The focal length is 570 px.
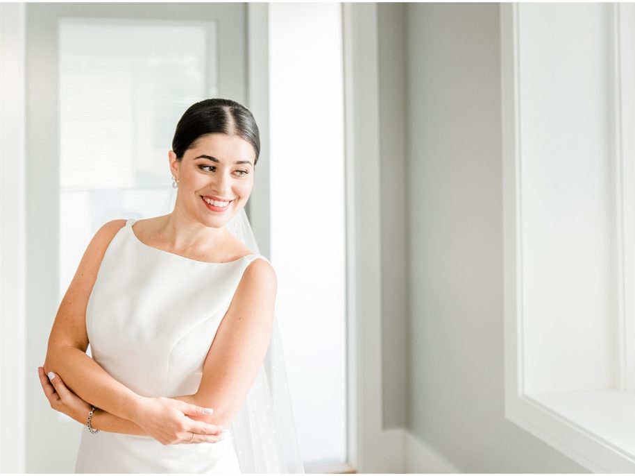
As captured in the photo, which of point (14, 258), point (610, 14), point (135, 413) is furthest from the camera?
point (14, 258)

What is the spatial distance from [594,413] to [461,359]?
1.99ft

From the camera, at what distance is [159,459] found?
1.19 metres

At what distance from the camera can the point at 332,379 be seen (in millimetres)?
2723

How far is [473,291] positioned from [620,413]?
64 centimetres

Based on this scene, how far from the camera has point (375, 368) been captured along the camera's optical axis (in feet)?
8.78

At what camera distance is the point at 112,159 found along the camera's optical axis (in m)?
2.48

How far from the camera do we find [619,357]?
192 centimetres

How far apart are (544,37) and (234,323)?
4.75 feet

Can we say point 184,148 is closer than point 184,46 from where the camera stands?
Yes

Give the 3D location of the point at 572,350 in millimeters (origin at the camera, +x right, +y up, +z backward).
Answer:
(866, -383, -1943)

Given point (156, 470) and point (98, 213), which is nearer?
point (156, 470)

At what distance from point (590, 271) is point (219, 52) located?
1769 millimetres

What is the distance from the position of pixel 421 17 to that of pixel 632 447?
188 centimetres

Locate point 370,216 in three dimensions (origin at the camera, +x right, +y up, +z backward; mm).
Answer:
(248, 99, -2648)

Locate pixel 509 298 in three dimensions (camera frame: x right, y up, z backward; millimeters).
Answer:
(650, -204, -1941)

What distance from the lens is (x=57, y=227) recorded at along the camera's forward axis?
245 centimetres

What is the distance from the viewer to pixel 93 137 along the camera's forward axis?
8.06 feet

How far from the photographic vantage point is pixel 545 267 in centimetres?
191

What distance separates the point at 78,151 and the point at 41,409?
1.13 m

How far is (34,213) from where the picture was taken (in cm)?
242

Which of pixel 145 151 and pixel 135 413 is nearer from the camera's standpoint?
pixel 135 413

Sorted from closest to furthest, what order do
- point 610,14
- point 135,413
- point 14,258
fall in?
1. point 135,413
2. point 610,14
3. point 14,258
